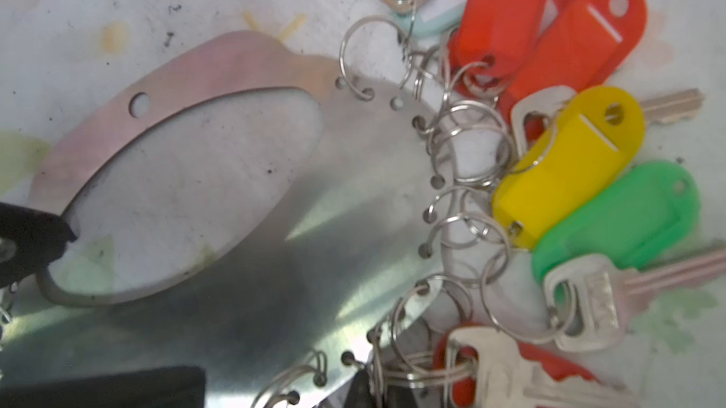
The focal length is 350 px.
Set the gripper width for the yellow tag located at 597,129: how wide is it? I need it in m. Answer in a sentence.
To fit around the yellow tag located at 597,129, the fingers should spread 0.021 m.
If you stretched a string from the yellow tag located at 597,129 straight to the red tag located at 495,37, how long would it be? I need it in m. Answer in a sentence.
Taking depth into account, the yellow tag located at 597,129 and the red tag located at 495,37 are 0.037 m apart.
